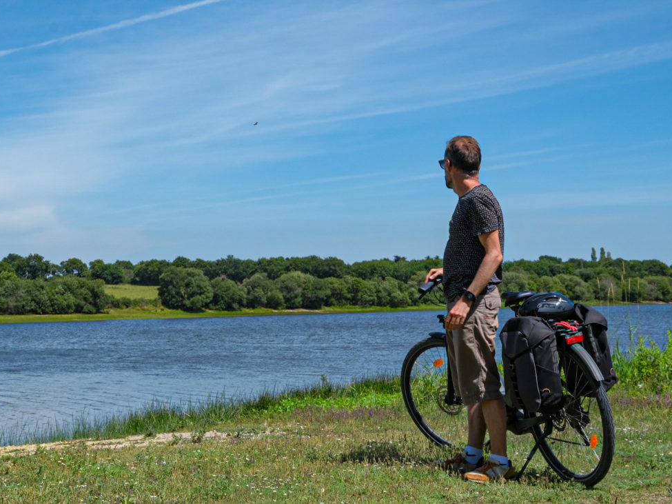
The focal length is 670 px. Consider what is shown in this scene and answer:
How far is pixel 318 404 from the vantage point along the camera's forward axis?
1029 centimetres

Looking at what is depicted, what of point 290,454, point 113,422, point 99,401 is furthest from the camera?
point 99,401

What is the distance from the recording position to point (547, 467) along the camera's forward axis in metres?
4.96

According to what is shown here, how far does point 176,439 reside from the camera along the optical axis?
6.86 metres

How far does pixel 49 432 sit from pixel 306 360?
1664cm

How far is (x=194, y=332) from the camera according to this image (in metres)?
58.9

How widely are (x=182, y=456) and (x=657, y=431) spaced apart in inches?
168

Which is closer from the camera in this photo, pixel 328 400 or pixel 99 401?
pixel 328 400

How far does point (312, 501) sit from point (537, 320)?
1861 mm

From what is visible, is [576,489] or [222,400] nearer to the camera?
[576,489]

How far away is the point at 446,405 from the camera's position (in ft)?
18.4

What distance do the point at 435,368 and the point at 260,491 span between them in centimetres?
223

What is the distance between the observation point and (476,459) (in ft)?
15.7

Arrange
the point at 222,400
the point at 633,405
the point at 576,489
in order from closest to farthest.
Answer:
the point at 576,489
the point at 633,405
the point at 222,400

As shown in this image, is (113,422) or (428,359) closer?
(428,359)

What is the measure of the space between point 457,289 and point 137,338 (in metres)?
50.9

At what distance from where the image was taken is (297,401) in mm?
10843

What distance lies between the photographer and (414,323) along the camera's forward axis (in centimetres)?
5868

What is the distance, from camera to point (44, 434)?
35.0 feet

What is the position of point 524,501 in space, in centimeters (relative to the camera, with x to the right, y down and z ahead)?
(113, 150, 402)

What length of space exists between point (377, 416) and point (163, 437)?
247 cm

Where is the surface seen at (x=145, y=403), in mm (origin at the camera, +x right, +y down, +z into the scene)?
(-4312, 3426, 15152)

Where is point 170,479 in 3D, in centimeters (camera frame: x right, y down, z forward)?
(-117, 161, 476)
